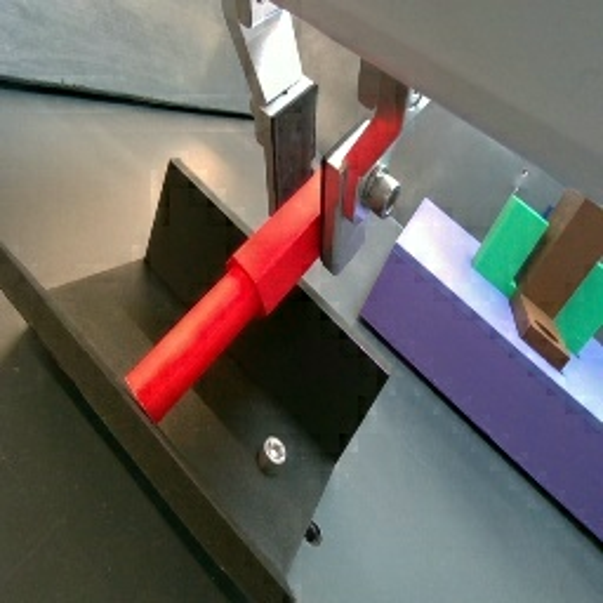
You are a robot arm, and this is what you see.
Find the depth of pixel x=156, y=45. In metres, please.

approximately 0.346 metres

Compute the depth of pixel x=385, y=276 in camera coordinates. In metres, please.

approximately 0.260 metres

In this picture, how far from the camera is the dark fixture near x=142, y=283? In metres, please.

approximately 0.171 metres

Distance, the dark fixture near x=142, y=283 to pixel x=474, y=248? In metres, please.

approximately 0.346 metres

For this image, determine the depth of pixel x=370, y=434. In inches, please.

approximately 7.8 inches

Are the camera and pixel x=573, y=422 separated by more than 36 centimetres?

nope

